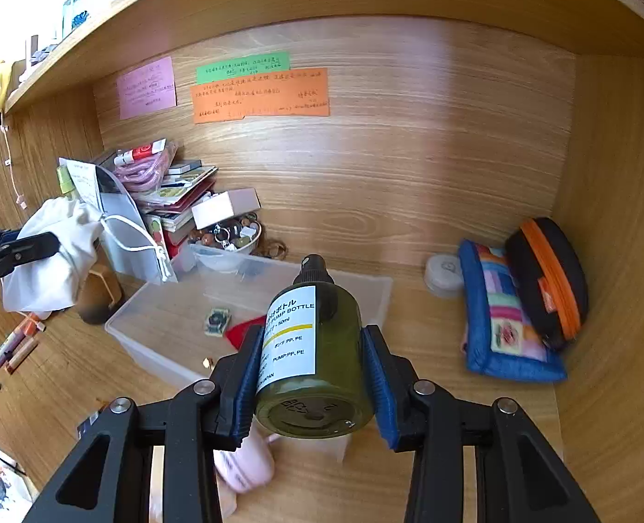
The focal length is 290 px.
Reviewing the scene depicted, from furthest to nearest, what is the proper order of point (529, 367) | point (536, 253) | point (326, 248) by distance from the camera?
point (326, 248)
point (536, 253)
point (529, 367)

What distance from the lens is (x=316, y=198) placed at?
39.6 centimetres

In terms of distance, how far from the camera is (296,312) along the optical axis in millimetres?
102

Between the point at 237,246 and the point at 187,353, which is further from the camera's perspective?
the point at 237,246

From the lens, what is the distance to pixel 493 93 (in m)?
0.24

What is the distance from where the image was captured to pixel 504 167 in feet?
0.96

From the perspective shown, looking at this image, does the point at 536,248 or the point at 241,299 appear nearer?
the point at 536,248

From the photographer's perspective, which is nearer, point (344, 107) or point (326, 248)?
point (344, 107)

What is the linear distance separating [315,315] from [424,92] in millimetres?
303

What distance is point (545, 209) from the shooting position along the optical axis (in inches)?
11.63

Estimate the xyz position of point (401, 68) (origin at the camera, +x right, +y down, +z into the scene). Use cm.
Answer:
(9.3, -22.1, 26.4)

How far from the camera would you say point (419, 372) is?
27.1 cm

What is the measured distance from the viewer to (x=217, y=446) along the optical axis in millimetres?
63

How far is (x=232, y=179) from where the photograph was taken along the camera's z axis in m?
0.41

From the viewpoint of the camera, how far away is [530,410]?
0.21m

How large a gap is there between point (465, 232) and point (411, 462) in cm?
29.5

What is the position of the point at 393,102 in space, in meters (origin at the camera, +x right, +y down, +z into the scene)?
(0.085, -0.188, 0.293)

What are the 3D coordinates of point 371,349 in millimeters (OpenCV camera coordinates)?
(17, 30, 95)

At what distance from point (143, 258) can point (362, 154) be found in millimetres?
354

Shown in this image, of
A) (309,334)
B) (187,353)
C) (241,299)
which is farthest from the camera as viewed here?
(241,299)

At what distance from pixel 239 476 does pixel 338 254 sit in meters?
0.34

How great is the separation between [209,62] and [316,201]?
260 millimetres

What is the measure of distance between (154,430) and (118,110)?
55.9cm
